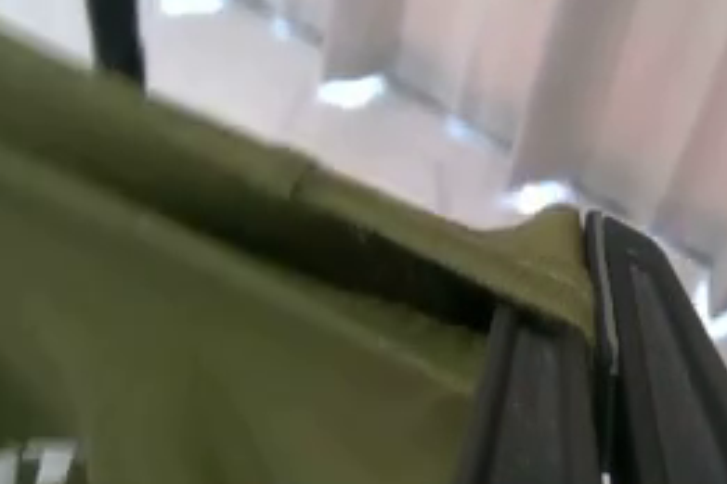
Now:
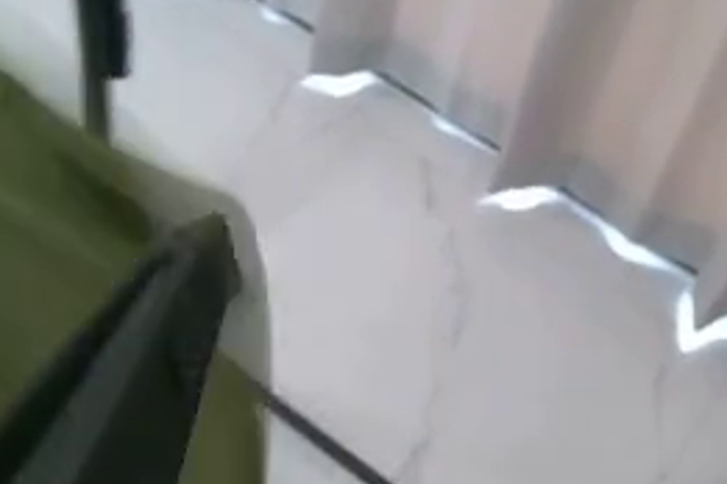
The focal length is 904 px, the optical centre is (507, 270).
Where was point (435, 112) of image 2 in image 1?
[448, 114]
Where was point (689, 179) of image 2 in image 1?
[699, 171]
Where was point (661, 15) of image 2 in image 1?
[664, 11]
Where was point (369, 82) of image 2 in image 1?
[379, 90]
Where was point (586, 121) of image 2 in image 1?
[595, 118]
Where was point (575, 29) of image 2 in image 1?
[580, 29]
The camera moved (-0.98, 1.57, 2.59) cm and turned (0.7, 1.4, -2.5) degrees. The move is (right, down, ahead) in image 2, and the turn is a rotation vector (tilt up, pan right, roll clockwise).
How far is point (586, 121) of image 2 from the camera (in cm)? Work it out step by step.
Match in image 1: (595, 118)
Lens distortion: small
Without the rotation = (595, 118) rotated by (-0.7, -1.4, 2.5) degrees = (579, 133)
Parallax in y = 133 − 121 = 12 px
Pixels from centre = 133 − 270 = -137 px
Depth = (focal length × move down − pixels from centre × move ahead) ÷ parallax = (904 × 1.57 − (-137) × 2.59) ÷ 12 = (1419.28 − (-354.83)) ÷ 12 = 1774.11 ÷ 12 = 147.8 cm
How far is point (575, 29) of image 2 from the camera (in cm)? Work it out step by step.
Match in image 1: (580, 29)
Lens distortion: small
Without the rotation = (580, 29) rotated by (-0.7, -1.4, 2.5) degrees = (568, 44)
Parallax in y = 44 − 29 = 15 px
Pixels from centre = 44 − 270 = -226 px
Depth = (focal length × move down − pixels from centre × move ahead) ÷ parallax = (904 × 1.57 − (-226) × 2.59) ÷ 15 = (1419.28 − (-585.34)) ÷ 15 = 2004.62 ÷ 15 = 133.6 cm
